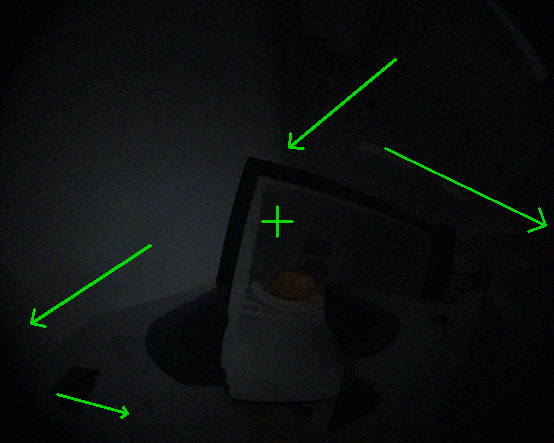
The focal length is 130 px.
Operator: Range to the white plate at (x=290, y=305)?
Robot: About 22.5cm
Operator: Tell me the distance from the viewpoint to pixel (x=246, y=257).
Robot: About 17.1cm
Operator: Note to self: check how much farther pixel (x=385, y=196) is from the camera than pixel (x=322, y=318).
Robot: About 336.4cm
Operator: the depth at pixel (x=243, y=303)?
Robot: About 20.2cm
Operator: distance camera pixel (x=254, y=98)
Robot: About 70.3cm
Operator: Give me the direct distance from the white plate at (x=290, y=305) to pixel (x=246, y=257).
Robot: About 13.8cm
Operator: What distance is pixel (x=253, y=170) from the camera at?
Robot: About 15.5cm
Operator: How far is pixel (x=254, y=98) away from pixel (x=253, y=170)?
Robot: About 94.9cm
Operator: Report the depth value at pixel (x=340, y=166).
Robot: About 336.9cm
